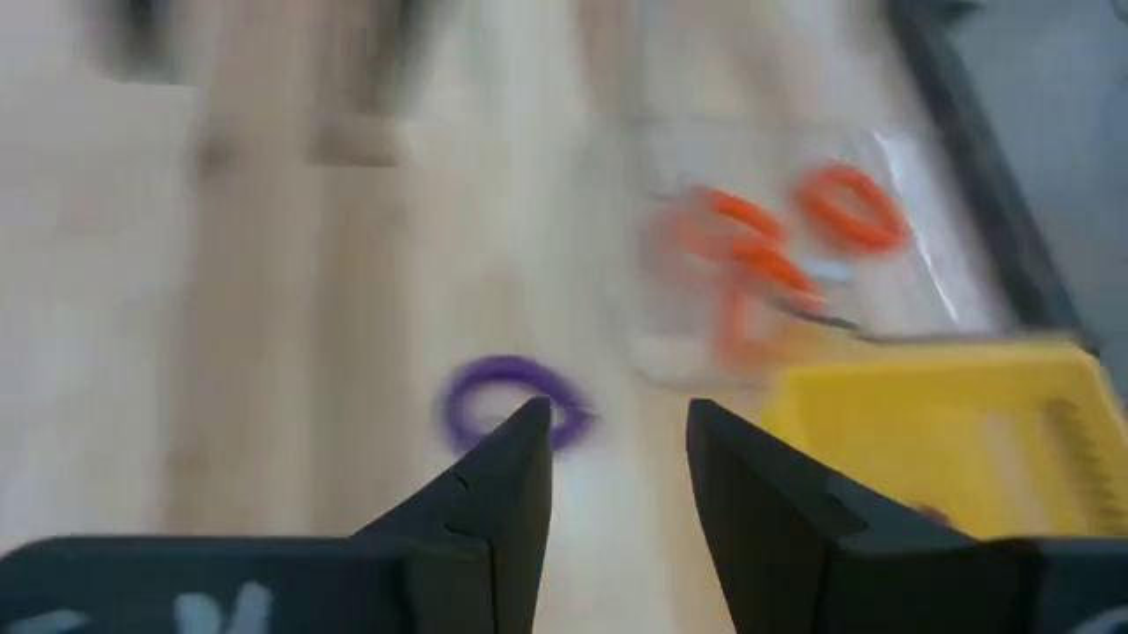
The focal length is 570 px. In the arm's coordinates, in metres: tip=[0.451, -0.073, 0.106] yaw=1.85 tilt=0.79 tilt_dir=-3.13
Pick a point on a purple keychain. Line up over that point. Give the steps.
Purple keychain: at (506, 368)
Where the gripper would land: (519, 484)
Offset right in the image: about -0.007 m
Offset up in the image: about 0.041 m
Image right, in the arm's axes = (cos(yaw), sin(yaw)) = (cos(1.85), sin(1.85)) = (-0.276, 0.961)
Image up, in the arm's axes = (-sin(yaw), cos(yaw)) = (-0.961, -0.276)
Move = offset right * image right + offset up * image up = -0.007 * (-0.276, 0.961) + 0.041 * (-0.961, -0.276) = (-0.037, -0.018) m
Goal = tip + move = (0.451, -0.073) + (-0.037, -0.018) = (0.414, -0.091) m
Length of the move = sqrt((-0.037)^2 + (-0.018)^2) = 0.041 m
Lined up already (within 0.02 m)? 0.041 >= 0.02, so no
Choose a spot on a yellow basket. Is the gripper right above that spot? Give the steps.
Yellow basket: at (973, 428)
Where the gripper would land: (519, 484)
Offset right in the image: about 0.205 m
Offset up in the image: about 0.029 m
Image right, in the arm's axes = (cos(yaw), sin(yaw)) = (cos(1.85), sin(1.85)) = (-0.276, 0.961)
Image up, in the arm's axes = (-sin(yaw), cos(yaw)) = (-0.961, -0.276)
Move = offset right * image right + offset up * image up = 0.205 * (-0.276, 0.961) + 0.029 * (-0.961, -0.276) = (-0.084, 0.189) m
Goal = tip + move = (0.451, -0.073) + (-0.084, 0.189) = (0.367, 0.116) m
Length of the move = sqrt((-0.084)^2 + 0.189^2) = 0.207 m
Lined up (within 0.02 m)? 0.207 >= 0.02, so no
